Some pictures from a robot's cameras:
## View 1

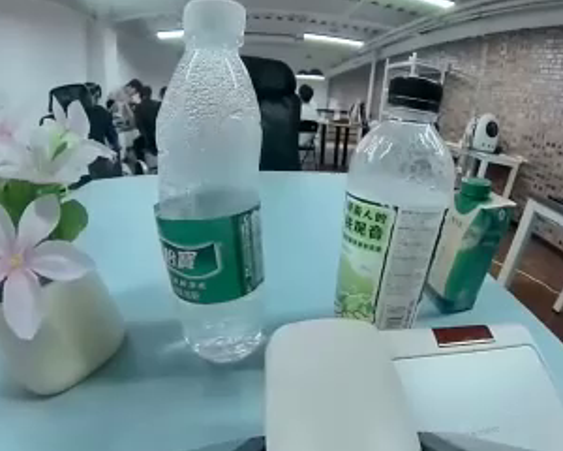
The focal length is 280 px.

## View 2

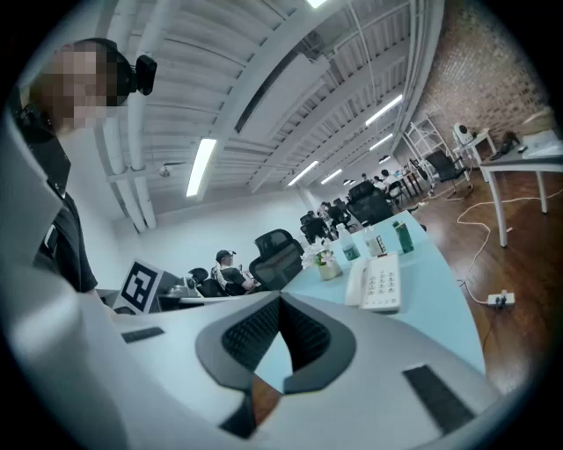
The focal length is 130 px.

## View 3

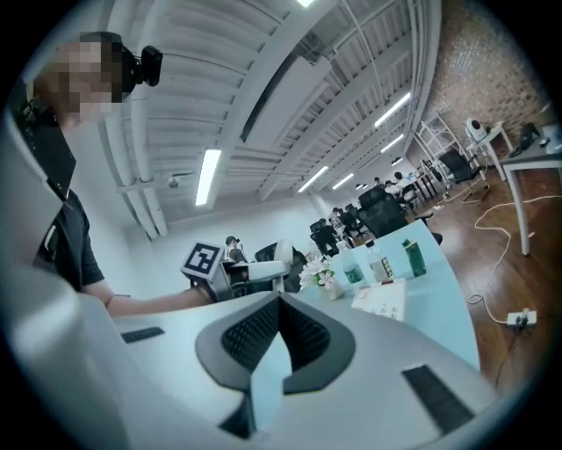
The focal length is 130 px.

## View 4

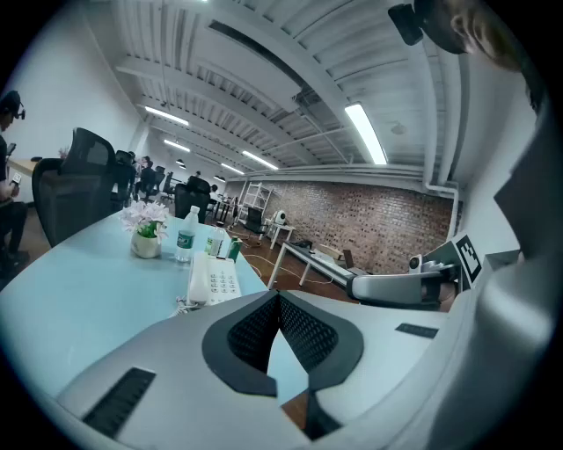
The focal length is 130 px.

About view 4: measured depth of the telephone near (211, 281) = 36.2 cm
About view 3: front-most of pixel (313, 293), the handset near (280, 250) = The handset near (280, 250)
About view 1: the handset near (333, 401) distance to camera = 8.2 cm
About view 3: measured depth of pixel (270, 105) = 136.4 cm
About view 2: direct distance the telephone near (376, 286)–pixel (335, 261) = 28.6 cm
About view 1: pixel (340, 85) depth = 564.4 cm
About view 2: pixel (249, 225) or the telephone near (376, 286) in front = The telephone near (376, 286)
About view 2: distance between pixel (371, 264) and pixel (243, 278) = 160.0 cm
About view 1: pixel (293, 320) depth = 24.1 cm
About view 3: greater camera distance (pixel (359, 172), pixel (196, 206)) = Pixel (359, 172)
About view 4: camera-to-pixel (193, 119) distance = 266.8 cm
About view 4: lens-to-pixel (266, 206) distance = 523.0 cm
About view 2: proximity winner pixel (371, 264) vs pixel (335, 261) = Pixel (371, 264)
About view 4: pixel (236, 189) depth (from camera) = 529.7 cm
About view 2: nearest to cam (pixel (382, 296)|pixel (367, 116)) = Pixel (382, 296)
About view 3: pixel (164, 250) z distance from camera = 209.1 cm
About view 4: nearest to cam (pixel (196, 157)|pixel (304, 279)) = Pixel (304, 279)
